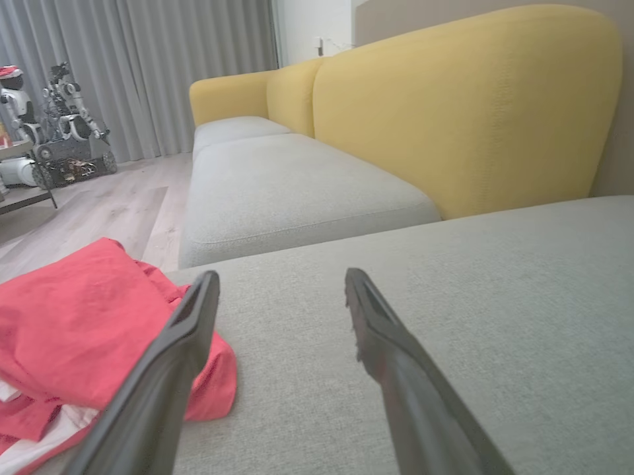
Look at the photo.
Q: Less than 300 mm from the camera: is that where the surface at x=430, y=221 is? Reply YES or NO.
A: NO.
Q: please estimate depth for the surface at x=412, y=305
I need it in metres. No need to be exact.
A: About 0.32 m.
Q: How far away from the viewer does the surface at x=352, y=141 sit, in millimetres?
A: About 1199 mm.
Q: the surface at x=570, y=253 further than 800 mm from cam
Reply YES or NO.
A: NO.
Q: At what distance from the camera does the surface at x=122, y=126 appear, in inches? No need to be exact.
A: About 124 in.
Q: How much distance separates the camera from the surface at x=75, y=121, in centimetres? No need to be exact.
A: About 264 cm.
